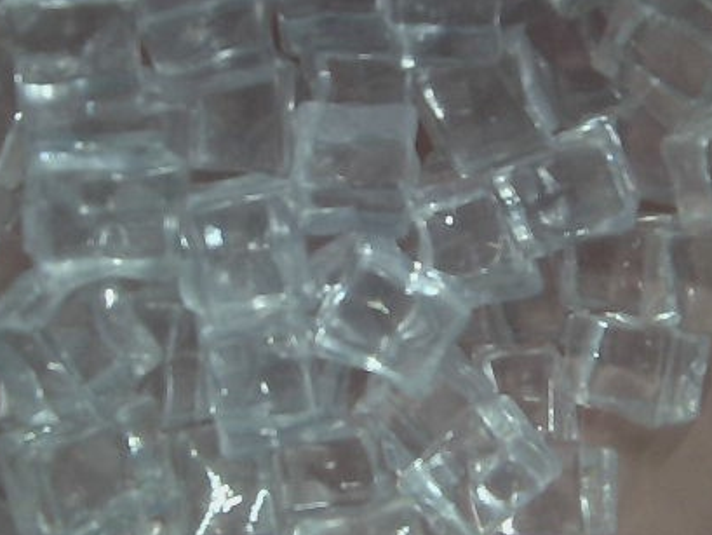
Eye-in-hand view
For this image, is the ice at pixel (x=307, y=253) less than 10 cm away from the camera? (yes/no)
No.

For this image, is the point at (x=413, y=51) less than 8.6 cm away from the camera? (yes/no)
No.

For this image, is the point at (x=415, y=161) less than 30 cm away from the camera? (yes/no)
Yes.

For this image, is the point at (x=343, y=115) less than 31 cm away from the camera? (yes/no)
Yes.

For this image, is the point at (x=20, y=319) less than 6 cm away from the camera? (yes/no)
No.

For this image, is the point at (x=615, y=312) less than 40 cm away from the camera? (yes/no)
Yes.

